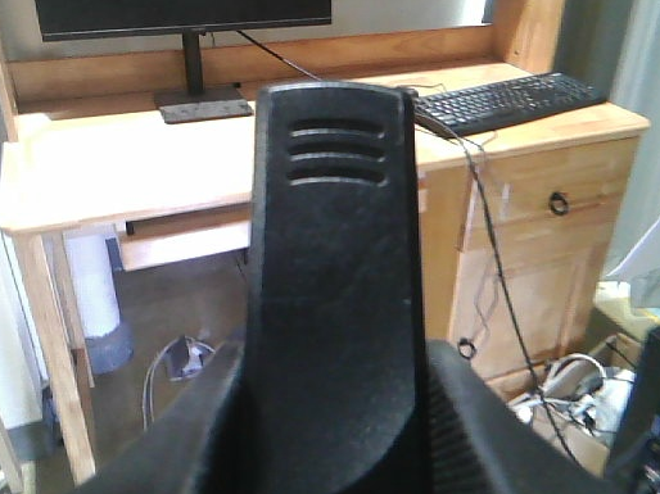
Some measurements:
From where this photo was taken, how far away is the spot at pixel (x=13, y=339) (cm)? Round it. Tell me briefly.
Close to 124 cm.
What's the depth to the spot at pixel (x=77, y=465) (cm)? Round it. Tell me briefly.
Around 110 cm.
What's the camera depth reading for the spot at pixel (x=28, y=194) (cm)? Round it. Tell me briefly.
91 cm or so.
